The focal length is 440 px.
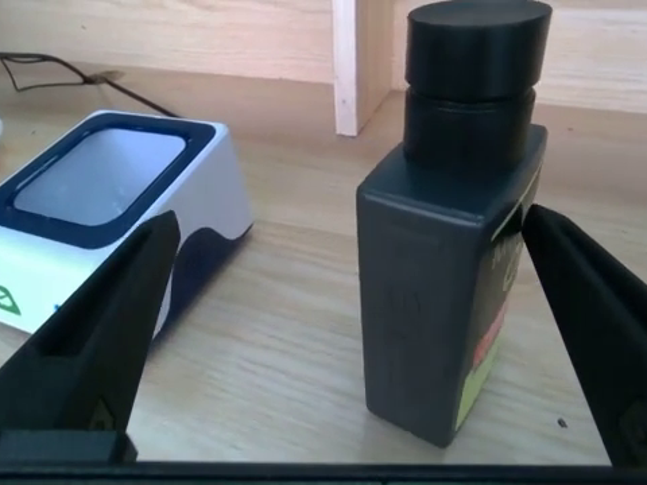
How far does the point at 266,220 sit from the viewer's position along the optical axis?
0.270 meters

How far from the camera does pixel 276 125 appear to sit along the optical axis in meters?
0.372

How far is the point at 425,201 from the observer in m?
0.102

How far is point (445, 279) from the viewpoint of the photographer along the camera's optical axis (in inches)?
4.29

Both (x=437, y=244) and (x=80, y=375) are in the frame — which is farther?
(x=437, y=244)

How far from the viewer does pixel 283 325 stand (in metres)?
0.206

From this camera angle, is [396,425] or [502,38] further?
[396,425]

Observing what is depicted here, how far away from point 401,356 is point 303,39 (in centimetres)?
37.5

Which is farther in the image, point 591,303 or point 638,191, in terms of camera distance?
point 638,191

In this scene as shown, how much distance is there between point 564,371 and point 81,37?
0.617 metres

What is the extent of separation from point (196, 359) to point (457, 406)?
0.114 m

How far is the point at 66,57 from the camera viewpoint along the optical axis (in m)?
0.562

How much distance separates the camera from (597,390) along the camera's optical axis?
8.9 cm

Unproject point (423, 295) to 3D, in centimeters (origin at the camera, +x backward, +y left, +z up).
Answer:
(-11.6, -2.6, -1.4)

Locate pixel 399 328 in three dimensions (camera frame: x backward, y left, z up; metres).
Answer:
(-0.128, -0.022, -0.025)

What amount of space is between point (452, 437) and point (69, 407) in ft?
0.426

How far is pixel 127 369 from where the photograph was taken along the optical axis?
3.48 inches

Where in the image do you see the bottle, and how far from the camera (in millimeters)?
[450,282], 109 millimeters

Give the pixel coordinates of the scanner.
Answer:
(93, 221)
